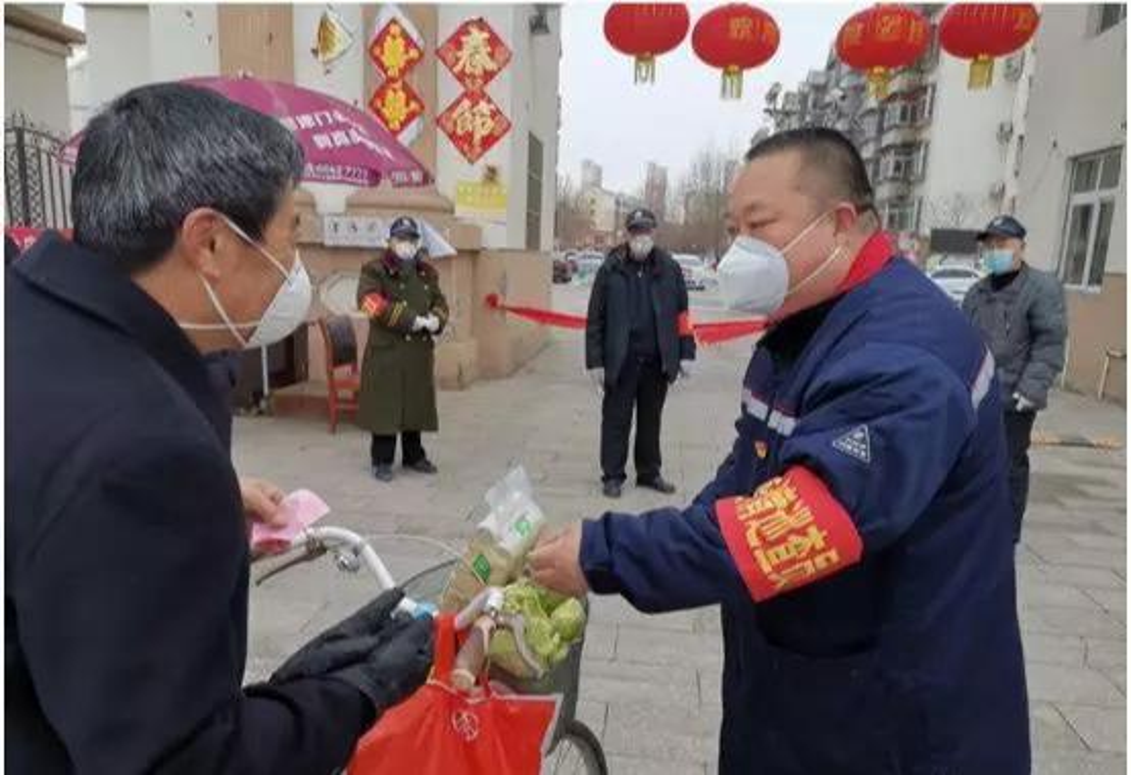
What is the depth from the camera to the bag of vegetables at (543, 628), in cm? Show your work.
Edge pixels: (525, 578), (525, 678)
Real span parallel to the image plane ≈ 16.1 cm
Apparent span = 678 - 578 = 100 px
Focal length ≈ 870 px
Depth = focal length · real span / apparent span = 870 · 16.1 / 100 = 140.1 cm
